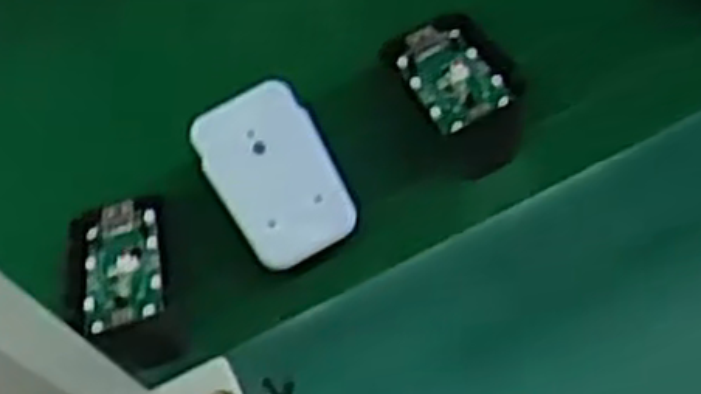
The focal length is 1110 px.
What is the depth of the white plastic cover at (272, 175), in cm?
44.6
